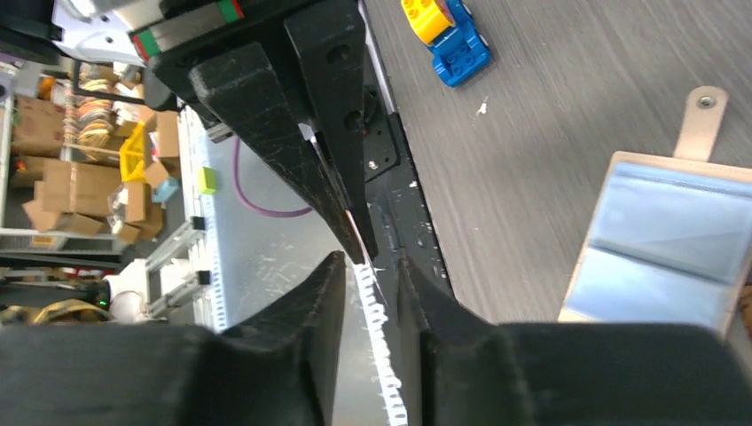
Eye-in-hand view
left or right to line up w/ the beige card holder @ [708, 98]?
right
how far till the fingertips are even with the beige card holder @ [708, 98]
17.1 cm
